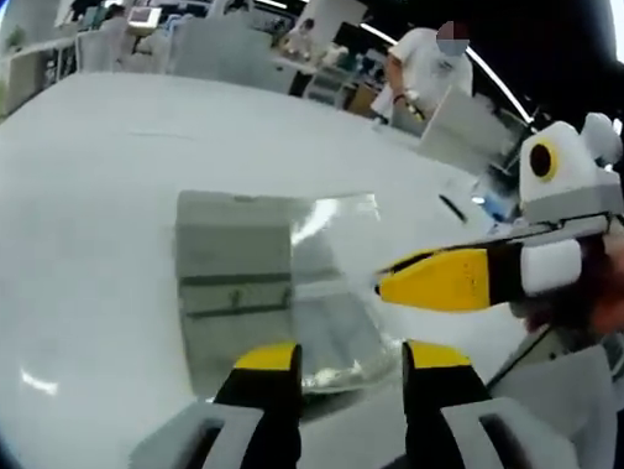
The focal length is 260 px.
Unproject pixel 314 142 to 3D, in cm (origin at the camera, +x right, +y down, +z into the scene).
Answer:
(0.3, -24.1, 66.8)

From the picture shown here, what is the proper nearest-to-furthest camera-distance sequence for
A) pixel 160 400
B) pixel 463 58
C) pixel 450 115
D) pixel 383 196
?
pixel 160 400 → pixel 383 196 → pixel 450 115 → pixel 463 58

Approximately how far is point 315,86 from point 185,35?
7.144 feet

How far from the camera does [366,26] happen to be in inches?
143.98

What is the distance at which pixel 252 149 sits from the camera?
1.692 ft

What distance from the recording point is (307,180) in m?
0.490

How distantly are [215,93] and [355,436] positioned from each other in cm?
94.8

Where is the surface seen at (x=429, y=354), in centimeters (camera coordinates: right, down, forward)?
(4.3, 4.6, 8.5)

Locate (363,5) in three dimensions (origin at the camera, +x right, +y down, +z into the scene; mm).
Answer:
(793, -4279, 3459)

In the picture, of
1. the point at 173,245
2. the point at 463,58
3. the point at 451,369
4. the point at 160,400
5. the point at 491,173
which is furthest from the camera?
the point at 491,173

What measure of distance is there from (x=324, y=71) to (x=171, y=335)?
3.115 meters

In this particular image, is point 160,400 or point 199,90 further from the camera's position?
point 199,90

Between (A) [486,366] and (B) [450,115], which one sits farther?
(B) [450,115]

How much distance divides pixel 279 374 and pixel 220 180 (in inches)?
14.41

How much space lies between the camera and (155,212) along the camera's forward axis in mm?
296

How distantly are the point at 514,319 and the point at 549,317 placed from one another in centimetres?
37.9

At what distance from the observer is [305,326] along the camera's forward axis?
10.08 inches

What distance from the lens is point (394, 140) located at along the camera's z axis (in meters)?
1.110

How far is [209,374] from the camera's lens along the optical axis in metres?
0.184

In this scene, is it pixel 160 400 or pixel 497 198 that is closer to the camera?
pixel 160 400

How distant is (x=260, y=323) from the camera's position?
0.241 metres

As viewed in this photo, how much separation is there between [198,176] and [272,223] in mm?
169

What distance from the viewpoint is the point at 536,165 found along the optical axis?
0.121 meters
